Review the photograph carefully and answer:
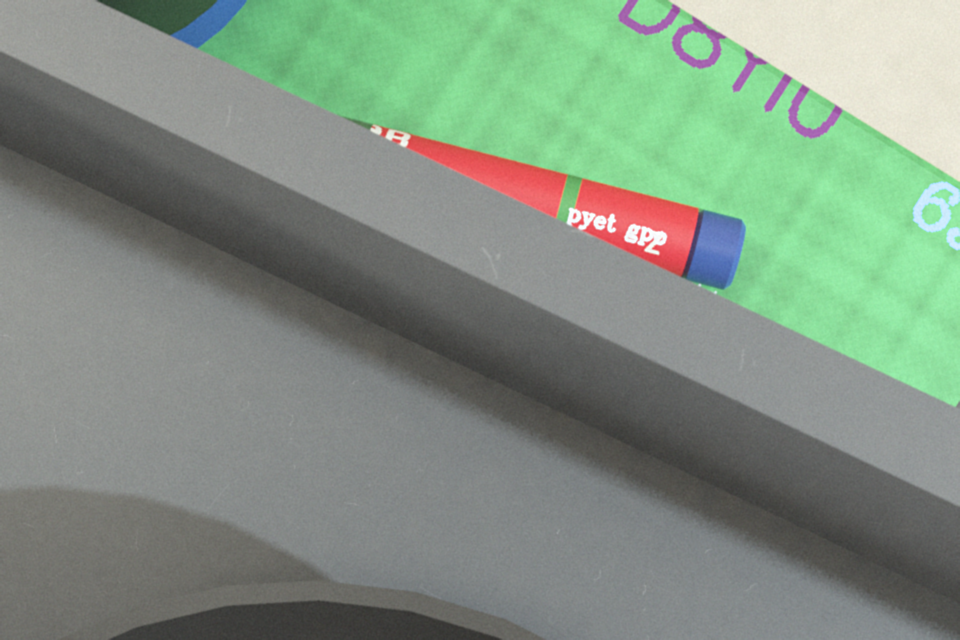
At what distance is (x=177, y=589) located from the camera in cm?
35.8

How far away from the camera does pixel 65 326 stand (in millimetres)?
364

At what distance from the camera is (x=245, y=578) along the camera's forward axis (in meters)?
0.358

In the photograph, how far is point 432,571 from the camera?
0.358 meters

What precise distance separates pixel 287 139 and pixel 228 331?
0.119 meters

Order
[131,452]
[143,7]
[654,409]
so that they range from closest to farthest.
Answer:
[654,409] → [143,7] → [131,452]

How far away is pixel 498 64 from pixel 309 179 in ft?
0.429

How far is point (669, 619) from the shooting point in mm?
357

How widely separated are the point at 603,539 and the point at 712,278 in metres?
0.051

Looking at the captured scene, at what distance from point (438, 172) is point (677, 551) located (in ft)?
0.433

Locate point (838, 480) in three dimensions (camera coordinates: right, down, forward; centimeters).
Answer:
(4.9, 2.2, 27.2)

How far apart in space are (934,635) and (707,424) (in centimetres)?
10.0

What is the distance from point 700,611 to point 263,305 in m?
0.096

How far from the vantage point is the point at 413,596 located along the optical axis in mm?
306

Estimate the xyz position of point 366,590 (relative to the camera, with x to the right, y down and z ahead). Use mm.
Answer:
(-17, 41, 306)

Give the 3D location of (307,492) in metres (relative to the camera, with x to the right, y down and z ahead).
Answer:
(-0.031, 0.031, 0.360)

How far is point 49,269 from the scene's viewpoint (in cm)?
36.5

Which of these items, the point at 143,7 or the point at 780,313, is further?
the point at 780,313

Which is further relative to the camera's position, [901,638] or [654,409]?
[901,638]

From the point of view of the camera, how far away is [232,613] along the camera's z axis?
0.309 metres

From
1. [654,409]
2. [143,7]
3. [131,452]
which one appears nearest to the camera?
[654,409]

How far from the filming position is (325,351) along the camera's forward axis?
36.3cm

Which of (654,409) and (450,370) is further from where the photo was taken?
(450,370)
